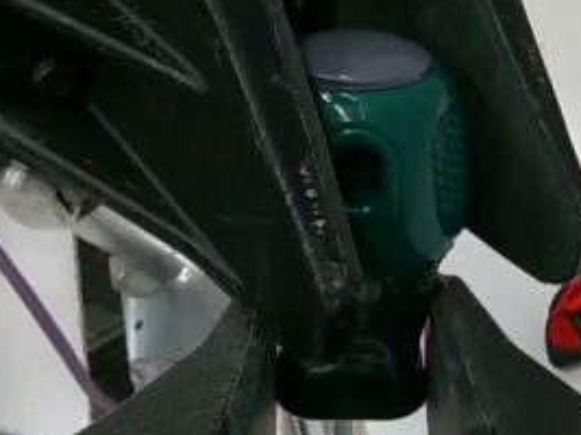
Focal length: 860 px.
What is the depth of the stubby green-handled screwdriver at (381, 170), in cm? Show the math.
Physical span ≈ 5.8 cm
Edges: (361, 417), (392, 36)
Span in pixels = √((392 − 361)² + (417 − 36)²) = 382 px
Depth = focal length × physical span ÷ span in pixels = 860 × 5.8 ÷ 382 = 13.1 cm
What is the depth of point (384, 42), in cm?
13.3
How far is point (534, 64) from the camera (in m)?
0.130
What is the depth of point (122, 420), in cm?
8.3
